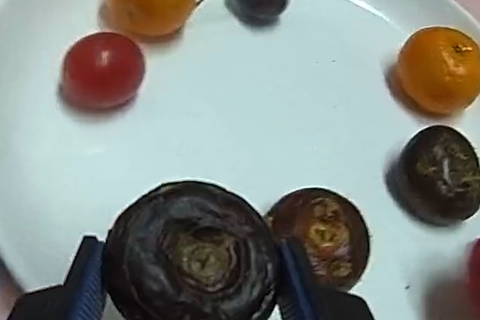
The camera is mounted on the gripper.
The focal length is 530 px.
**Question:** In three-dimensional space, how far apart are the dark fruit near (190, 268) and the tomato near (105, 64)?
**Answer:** 10.3 cm.

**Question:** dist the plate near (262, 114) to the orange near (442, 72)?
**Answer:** 8.7 cm.

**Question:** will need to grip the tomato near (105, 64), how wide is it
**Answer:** 3.2 cm.

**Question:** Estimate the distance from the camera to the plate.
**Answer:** 22.2 cm.

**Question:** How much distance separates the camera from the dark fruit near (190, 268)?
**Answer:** 10.8 cm.

